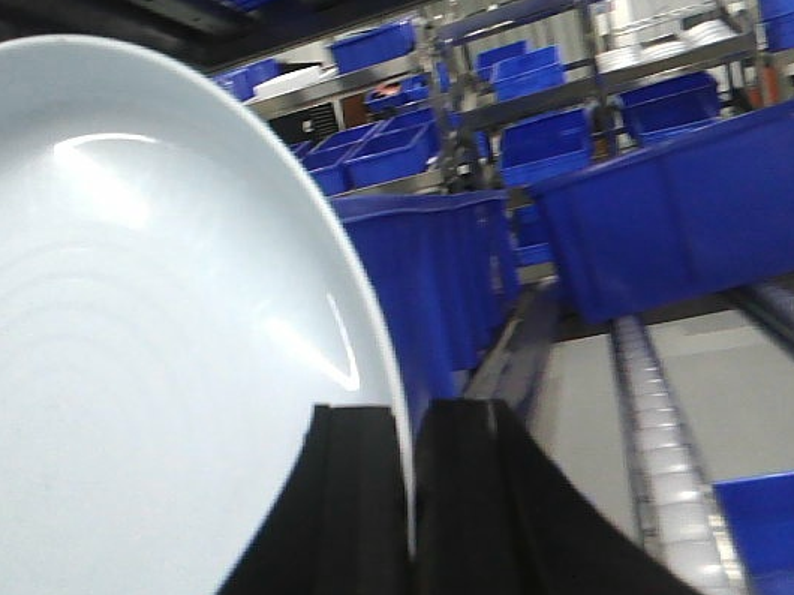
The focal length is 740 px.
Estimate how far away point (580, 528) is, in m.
0.082
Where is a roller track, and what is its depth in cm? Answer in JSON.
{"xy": [659, 426], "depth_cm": 48.1}
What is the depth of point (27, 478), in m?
0.173
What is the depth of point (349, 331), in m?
0.162
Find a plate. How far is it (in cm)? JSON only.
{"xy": [120, 366], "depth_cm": 16.5}
